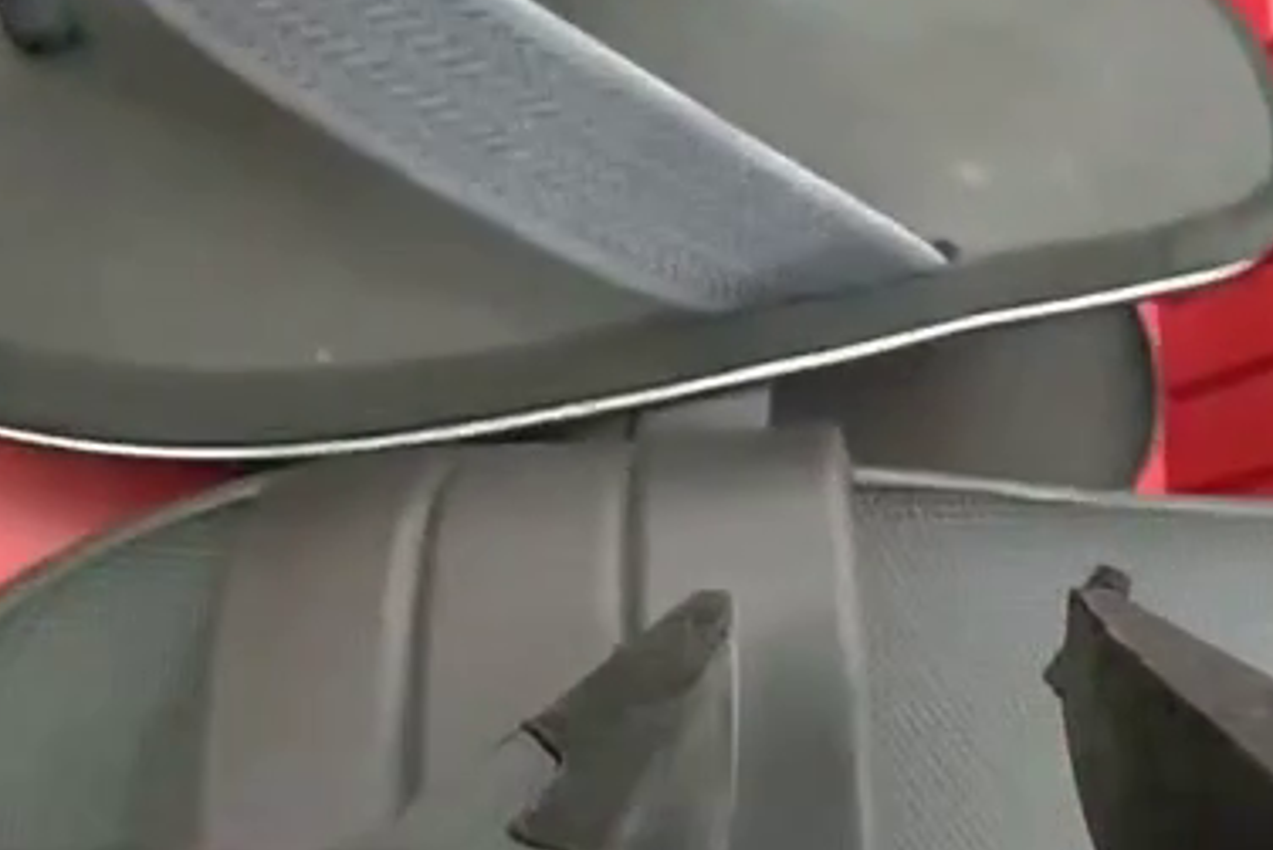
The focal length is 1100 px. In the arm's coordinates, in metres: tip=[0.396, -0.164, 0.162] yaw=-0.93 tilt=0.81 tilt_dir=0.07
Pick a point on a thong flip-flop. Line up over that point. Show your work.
Thong flip-flop: at (225, 164)
Where the gripper would land: (803, 647)
Gap right in the image: about -0.067 m
Gap up in the image: about 0.081 m
Image right, in the arm's axes = (cos(yaw), sin(yaw)) = (cos(-0.93), sin(-0.93)) = (0.598, -0.802)
Image up, in the arm's axes = (-sin(yaw), cos(yaw)) = (0.802, 0.598)
Move = gap right * image right + gap up * image up = -0.067 * (0.598, -0.802) + 0.081 * (0.802, 0.598) = (0.025, 0.102) m
New position = tip + move = (0.396, -0.164) + (0.025, 0.102) = (0.421, -0.062) m
Length of the move = sqrt(0.025^2 + 0.102^2) = 0.105 m
Lined up before moving (within 0.02 m)? 0.105 >= 0.02, so no
